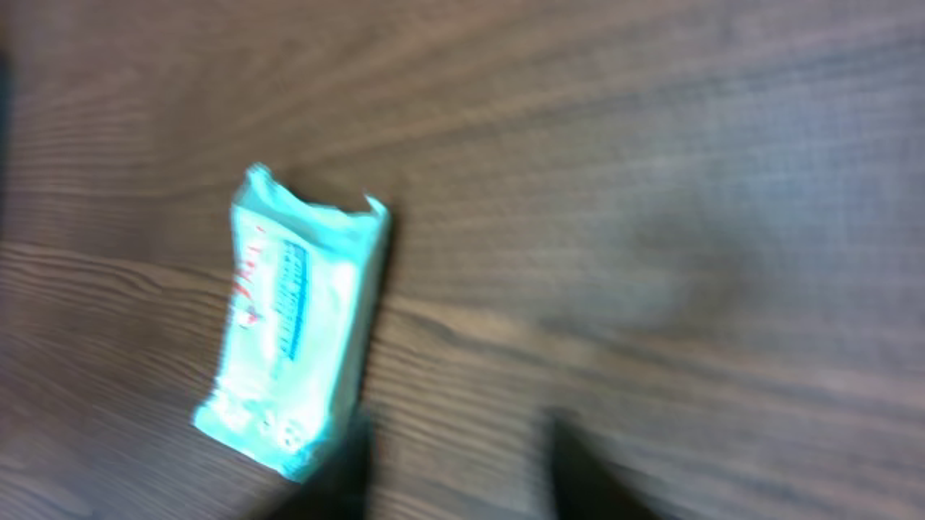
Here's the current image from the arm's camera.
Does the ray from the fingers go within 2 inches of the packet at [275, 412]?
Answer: no
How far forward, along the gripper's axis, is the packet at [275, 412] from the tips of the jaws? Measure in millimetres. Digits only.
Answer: 81
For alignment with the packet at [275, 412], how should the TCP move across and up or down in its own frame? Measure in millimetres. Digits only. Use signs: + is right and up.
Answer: (-78, -71)
